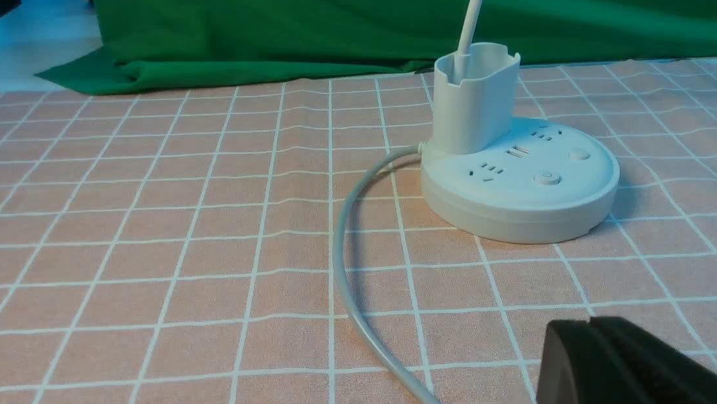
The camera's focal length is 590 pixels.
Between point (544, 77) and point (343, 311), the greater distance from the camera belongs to point (544, 77).
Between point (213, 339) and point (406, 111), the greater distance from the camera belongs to point (406, 111).
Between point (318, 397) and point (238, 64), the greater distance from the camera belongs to point (238, 64).
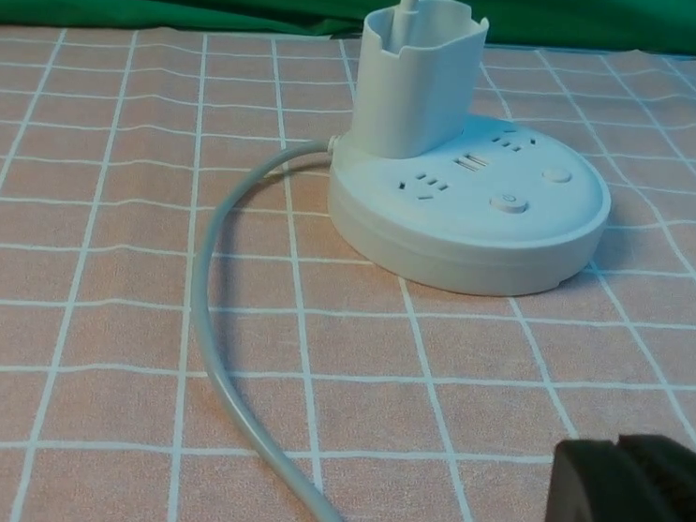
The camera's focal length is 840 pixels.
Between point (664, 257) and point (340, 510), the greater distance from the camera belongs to point (664, 257).
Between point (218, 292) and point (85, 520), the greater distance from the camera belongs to point (218, 292).
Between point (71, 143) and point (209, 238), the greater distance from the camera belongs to point (71, 143).
